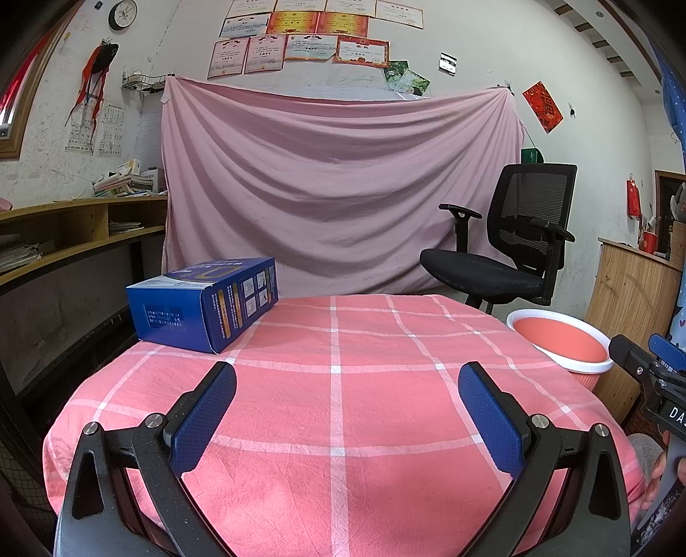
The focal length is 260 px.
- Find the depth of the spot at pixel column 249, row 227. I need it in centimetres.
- I'd say 108.4 centimetres.
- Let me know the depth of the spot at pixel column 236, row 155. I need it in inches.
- About 38.9 inches from the camera.
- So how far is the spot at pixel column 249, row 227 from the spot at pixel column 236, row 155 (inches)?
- It comes to 13.3 inches.
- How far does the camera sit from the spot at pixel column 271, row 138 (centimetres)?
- 101.0 centimetres, roughly.
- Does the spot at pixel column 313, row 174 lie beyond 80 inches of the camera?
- no
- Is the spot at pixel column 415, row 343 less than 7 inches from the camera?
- no
